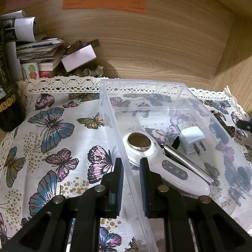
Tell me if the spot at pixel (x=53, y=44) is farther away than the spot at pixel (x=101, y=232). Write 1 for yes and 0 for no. 1
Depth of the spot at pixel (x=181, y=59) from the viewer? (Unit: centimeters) 37.0 cm
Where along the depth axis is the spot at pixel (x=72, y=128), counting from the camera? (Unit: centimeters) 21.8 cm
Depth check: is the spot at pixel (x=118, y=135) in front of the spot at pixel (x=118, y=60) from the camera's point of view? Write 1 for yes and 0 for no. 1
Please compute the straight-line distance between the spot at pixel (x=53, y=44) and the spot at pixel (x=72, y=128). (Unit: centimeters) 16.4 cm
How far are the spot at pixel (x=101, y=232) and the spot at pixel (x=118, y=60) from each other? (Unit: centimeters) 37.5 cm
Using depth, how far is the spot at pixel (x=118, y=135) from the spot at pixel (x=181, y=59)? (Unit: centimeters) 37.0 cm
